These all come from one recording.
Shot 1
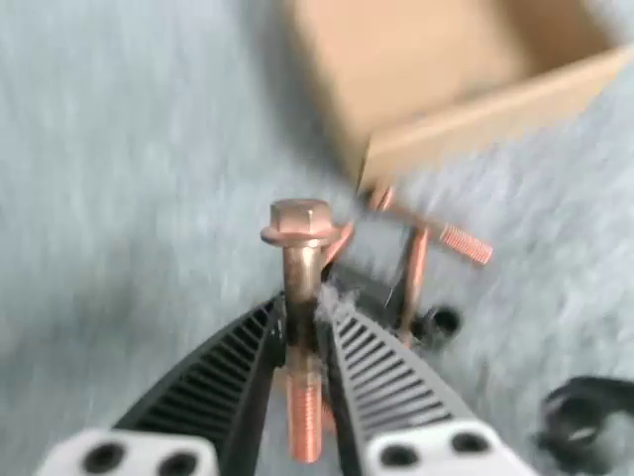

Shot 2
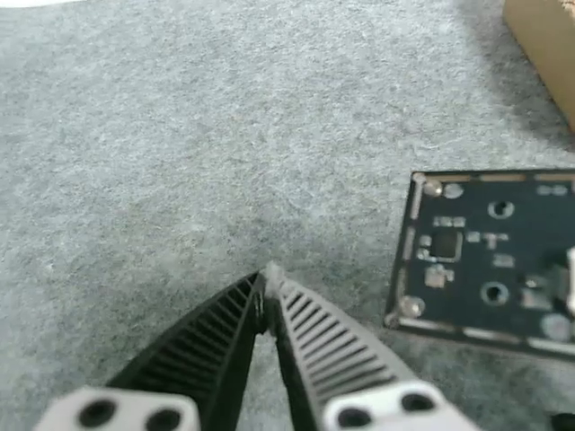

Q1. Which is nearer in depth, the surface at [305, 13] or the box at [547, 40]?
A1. The box at [547, 40]

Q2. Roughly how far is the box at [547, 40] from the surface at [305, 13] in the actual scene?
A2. 19.2 centimeters

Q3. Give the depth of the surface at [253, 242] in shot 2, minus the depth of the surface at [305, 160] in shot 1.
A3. -5.1 centimeters

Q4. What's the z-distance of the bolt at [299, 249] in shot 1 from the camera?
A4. 11.4 centimeters

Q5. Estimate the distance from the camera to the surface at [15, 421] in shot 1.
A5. 22.7 centimeters

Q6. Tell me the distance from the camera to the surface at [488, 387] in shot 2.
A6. 16.8 centimeters

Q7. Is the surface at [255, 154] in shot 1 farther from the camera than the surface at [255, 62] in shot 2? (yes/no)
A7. No

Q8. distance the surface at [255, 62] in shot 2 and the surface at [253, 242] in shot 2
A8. 16.9 centimeters

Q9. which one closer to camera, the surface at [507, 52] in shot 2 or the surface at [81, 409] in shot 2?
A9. The surface at [81, 409] in shot 2

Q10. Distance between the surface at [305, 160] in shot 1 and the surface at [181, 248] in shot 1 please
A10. 9.2 centimeters

